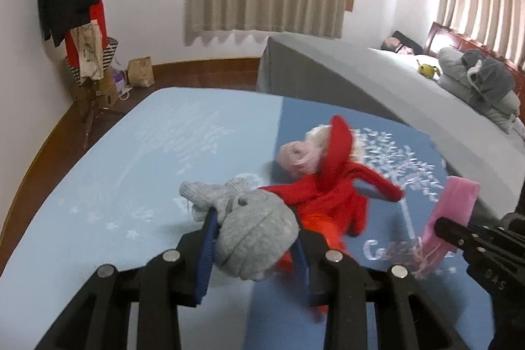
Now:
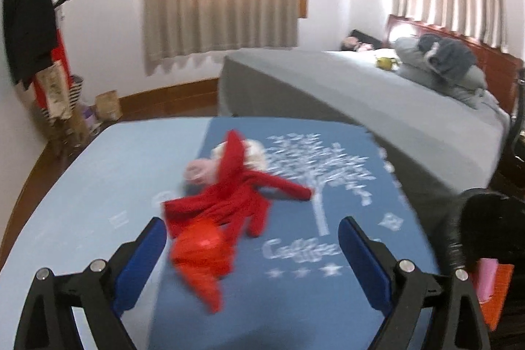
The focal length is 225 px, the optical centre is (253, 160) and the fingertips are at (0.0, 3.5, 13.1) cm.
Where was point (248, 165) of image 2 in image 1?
[352, 157]
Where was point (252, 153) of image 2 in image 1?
[357, 145]
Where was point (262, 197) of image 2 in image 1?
[359, 193]
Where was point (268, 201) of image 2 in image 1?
[365, 198]
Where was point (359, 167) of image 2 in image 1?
[429, 174]
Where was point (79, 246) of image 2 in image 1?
[133, 229]
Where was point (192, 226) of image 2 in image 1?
[309, 220]
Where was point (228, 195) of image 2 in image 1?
[330, 188]
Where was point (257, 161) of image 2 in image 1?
[358, 153]
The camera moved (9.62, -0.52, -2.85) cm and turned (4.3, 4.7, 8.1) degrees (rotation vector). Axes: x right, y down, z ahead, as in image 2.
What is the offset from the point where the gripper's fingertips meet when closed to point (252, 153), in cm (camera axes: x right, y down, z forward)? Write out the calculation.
Match in image 1: (357, 145)
Lens distortion: too large to triangulate
Estimated depth ≈ 27.7 cm
Right of the camera = (x − centre x) × depth / focal length = (252 − 253) × 27.7 / 225 = -0.1 cm
Down from the camera = (y − centre y) × depth / focal length = (153 − 160) × 27.7 / 225 = -0.9 cm
Offset = (right, down, depth) − fingertips = (-0.1, -0.9, 27.7) − (0.0, 3.5, 13.1) = (-0.1, -4.4, 14.6) cm
Would closing now pinch that exact spot? no
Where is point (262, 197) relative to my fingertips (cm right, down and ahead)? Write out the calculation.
Match in image 1: (359, 193)
Lens distortion: too large to triangulate
Estimated depth ≈ 27.1 cm
Right of the camera = (x − centre x) × depth / focal length = (262 − 253) × 27.1 / 225 = 1.1 cm
Down from the camera = (y − centre y) × depth / focal length = (197 − 160) × 27.1 / 225 = 4.5 cm
Offset = (right, down, depth) − fingertips = (1.1, 4.5, 27.1) − (0.0, 3.5, 13.1) = (1.1, 1.0, 14.0) cm
Would closing now pinch that exact spot? no
